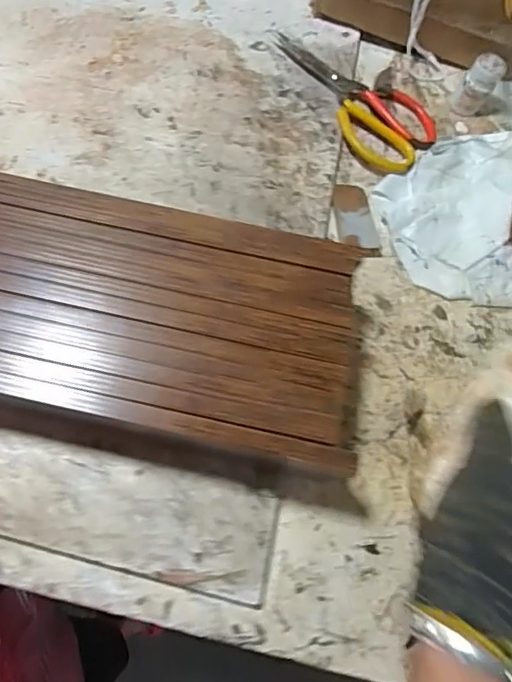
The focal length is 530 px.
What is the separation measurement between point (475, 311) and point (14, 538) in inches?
16.47

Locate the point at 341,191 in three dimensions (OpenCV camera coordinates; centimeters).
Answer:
(8.2, -14.6, 50.2)

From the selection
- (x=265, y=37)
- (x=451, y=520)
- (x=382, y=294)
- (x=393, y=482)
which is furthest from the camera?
(x=265, y=37)

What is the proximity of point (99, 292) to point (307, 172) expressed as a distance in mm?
257

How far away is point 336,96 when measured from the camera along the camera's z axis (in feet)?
1.75

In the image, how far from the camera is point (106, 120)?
0.49m

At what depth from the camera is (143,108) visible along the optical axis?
0.50 metres

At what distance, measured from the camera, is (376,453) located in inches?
17.62

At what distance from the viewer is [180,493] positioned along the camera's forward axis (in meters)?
0.40

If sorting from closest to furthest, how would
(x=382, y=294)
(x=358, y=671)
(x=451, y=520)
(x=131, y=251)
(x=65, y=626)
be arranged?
(x=451, y=520) → (x=131, y=251) → (x=358, y=671) → (x=382, y=294) → (x=65, y=626)

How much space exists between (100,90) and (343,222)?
28.0 cm

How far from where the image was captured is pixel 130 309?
347 mm

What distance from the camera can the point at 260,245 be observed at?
37.1cm

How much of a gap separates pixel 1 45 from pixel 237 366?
0.44 metres

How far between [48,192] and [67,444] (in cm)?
18.7

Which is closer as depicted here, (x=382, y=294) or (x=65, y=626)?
(x=382, y=294)

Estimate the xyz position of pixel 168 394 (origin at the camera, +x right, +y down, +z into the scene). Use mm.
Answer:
(-55, 31, 333)

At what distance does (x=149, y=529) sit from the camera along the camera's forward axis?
39.2 centimetres

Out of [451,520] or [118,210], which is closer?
[451,520]

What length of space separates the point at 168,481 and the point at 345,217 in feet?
0.90

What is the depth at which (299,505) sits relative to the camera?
16.79 inches

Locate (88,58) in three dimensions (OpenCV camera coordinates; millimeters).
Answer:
(-176, -298, 506)

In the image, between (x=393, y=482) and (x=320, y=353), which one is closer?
(x=320, y=353)
